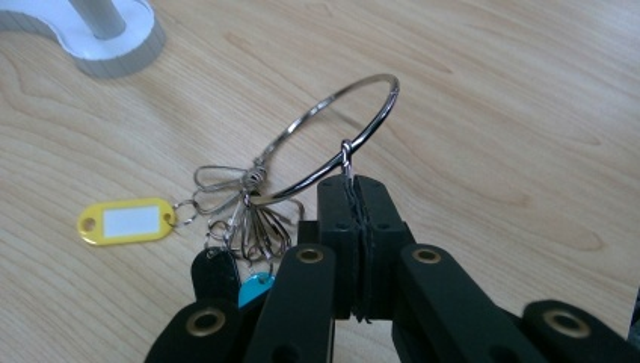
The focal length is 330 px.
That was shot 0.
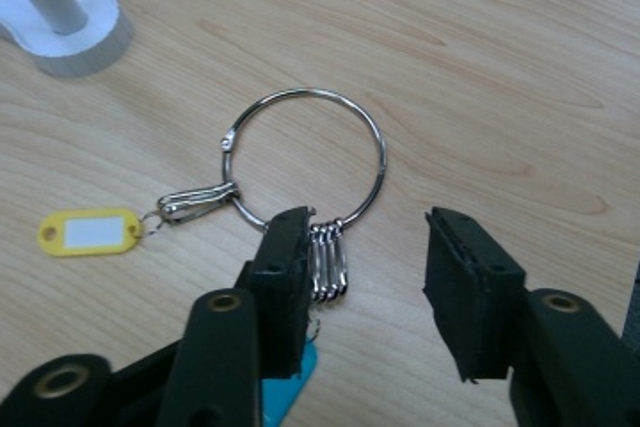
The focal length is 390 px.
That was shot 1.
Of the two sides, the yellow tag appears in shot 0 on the left.
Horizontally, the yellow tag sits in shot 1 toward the left.
